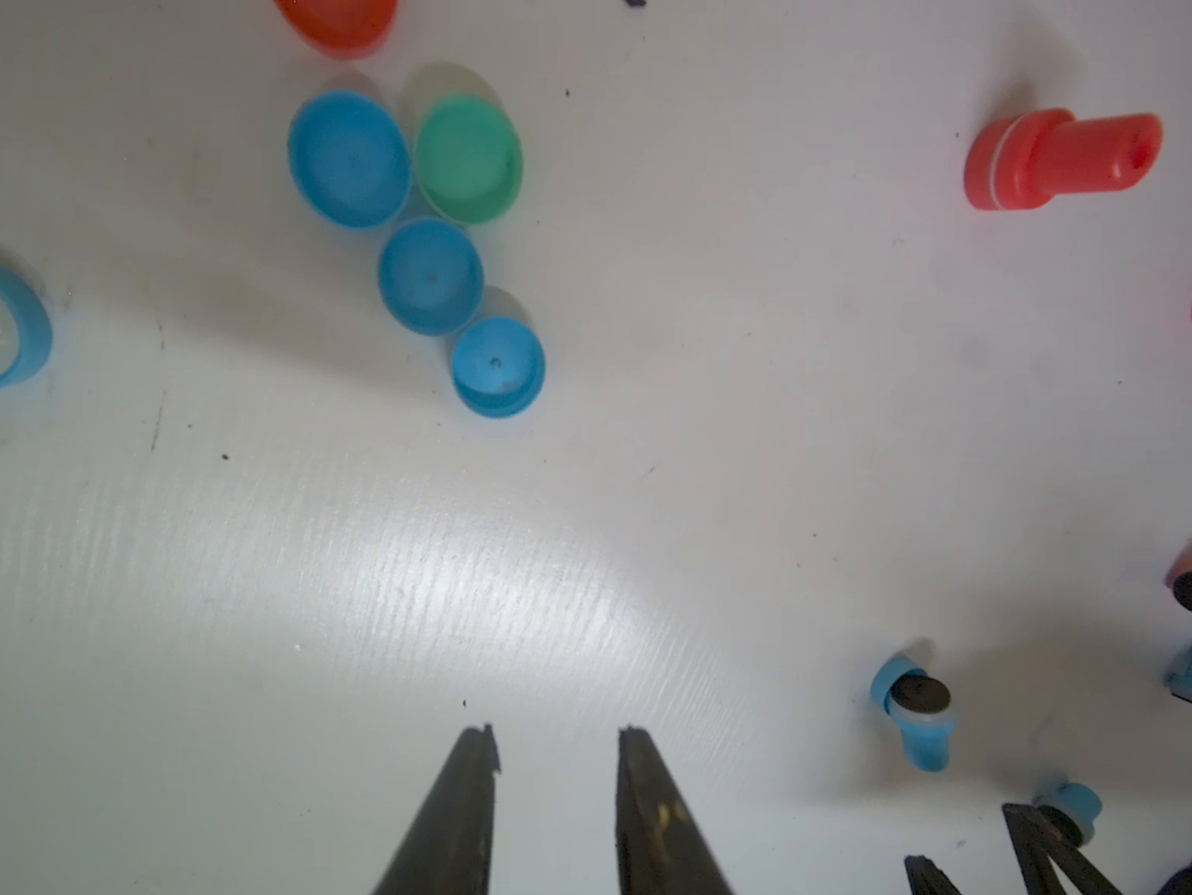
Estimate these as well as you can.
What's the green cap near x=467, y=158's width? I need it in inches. 1.0 inches
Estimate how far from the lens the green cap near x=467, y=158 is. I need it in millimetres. 126 millimetres
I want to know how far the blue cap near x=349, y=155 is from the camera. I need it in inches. 4.7 inches
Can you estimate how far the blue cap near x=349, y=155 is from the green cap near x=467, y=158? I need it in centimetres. 2.7 centimetres
